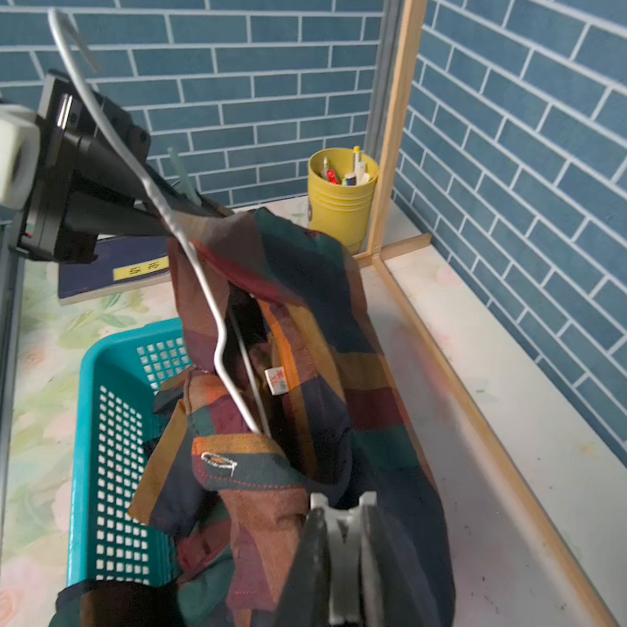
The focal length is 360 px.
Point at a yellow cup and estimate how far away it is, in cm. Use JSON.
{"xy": [339, 204], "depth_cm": 59.2}
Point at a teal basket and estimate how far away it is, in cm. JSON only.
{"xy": [117, 549], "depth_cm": 31.8}
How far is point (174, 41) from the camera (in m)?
0.57
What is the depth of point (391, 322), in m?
0.62
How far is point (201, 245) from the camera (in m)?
0.21
